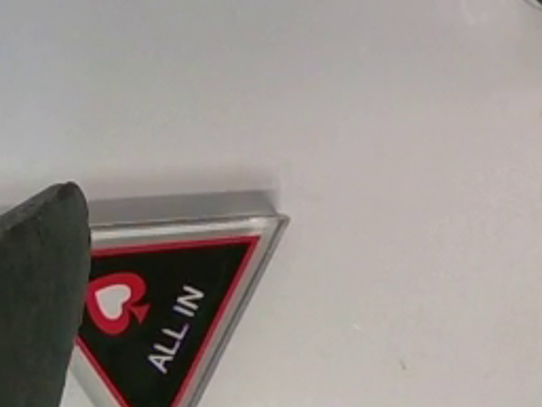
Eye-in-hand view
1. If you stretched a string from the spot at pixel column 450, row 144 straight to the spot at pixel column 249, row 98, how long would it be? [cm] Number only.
6.0
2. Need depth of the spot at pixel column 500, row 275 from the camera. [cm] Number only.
26.0
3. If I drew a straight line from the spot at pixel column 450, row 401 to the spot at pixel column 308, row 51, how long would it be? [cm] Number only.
10.6
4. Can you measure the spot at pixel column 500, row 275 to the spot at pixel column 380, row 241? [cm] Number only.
4.1
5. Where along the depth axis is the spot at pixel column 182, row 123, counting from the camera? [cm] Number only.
22.4
